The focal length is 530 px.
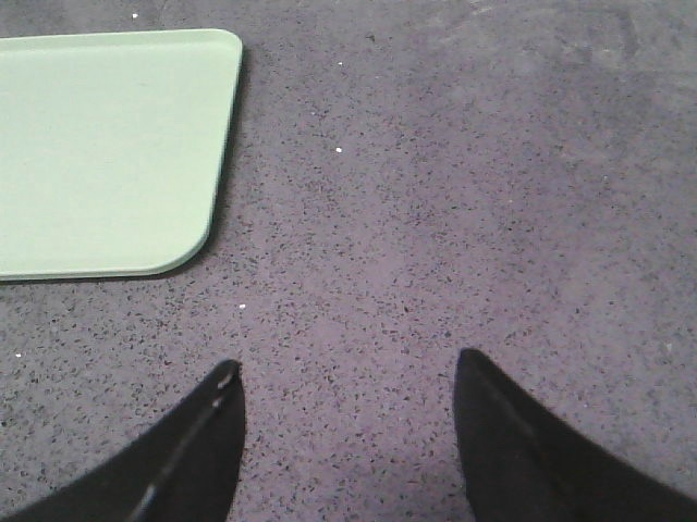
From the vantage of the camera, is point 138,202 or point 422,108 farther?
point 422,108

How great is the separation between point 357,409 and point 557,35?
37.8 cm

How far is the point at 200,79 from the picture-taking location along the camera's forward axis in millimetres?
446

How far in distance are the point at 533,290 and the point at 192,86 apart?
310 mm

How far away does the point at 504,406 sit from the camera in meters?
0.088

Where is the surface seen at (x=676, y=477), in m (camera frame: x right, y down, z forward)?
(0.149, 0.103, 0.243)

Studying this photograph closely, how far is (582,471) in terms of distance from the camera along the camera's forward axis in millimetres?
70

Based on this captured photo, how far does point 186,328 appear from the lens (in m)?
0.302

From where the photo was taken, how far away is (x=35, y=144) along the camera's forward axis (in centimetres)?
40.2

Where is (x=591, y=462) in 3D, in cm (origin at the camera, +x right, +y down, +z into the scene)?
(3.3, 2.9, 7.2)

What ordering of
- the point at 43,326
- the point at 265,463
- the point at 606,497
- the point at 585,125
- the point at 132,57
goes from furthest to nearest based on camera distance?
the point at 132,57 → the point at 585,125 → the point at 43,326 → the point at 265,463 → the point at 606,497

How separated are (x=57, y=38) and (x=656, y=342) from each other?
52.0 cm

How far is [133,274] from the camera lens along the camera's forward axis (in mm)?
319

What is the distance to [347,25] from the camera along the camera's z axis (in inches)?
19.53

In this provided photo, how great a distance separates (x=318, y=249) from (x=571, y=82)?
0.831 feet

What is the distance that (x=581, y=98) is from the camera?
41.3cm

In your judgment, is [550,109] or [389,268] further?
[550,109]

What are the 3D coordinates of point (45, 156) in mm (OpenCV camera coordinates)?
(-218, -67, 393)

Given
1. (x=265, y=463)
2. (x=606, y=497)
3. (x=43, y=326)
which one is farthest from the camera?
(x=43, y=326)

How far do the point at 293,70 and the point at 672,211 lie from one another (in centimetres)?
30.3

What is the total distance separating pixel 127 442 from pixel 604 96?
40.0 centimetres

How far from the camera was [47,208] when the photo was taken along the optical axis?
36.2 centimetres

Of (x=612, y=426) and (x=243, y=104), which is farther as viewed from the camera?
(x=243, y=104)
